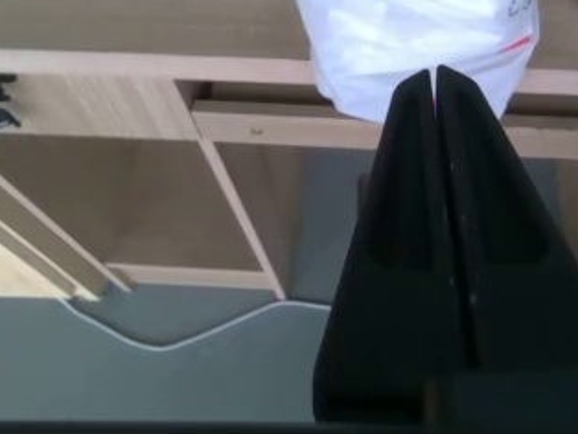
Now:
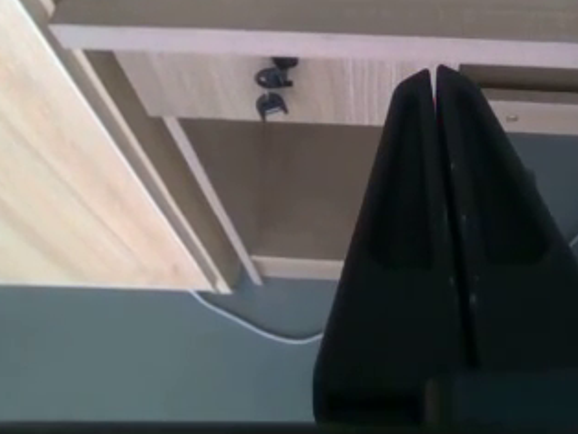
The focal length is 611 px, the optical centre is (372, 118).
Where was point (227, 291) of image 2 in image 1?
[93, 298]
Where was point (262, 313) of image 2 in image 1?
[128, 320]
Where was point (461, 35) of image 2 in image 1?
[144, 51]
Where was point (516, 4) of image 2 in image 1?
[211, 18]
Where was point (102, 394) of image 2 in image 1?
out of view
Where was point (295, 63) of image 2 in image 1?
[14, 78]
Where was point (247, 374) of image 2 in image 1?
[106, 381]
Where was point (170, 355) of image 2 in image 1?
[32, 362]
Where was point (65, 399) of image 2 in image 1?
out of view
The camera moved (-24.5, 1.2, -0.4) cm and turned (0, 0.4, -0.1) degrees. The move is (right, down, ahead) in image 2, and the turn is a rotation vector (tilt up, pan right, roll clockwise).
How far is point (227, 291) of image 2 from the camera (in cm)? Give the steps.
Same point in image 1: (93, 298)
Lens distortion: small
Without the rotation = (93, 298) rotated by (0, -0.4, 0.1) degrees = (88, 298)
Parallax in x = 88 − 227 = -139 px
Pixels from centre = 88 − 372 = -284 px
Depth = (focal length × move right − pixels from centre × move ahead) ÷ parallax = (611 × (-24.5) − (-284) × (-0.4)) ÷ (-139) = (-14969.5 − 113.6) ÷ (-139) = -15083.1 ÷ (-139) = 108.5 cm
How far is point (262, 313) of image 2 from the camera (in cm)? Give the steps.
Same point in image 1: (128, 320)
Lens distortion: small
Without the rotation = (128, 320) rotated by (0, -0.4, 0.1) degrees = (123, 320)
Parallax in x = 123 − 262 = -139 px
Pixels from centre = 123 − 372 = -249 px
Depth = (focal length × move right − pixels from centre × move ahead) ÷ parallax = (611 × (-24.5) − (-249) × (-0.4)) ÷ (-139) = (-14969.5 − 99.6) ÷ (-139) = -15069.1 ÷ (-139) = 108.4 cm
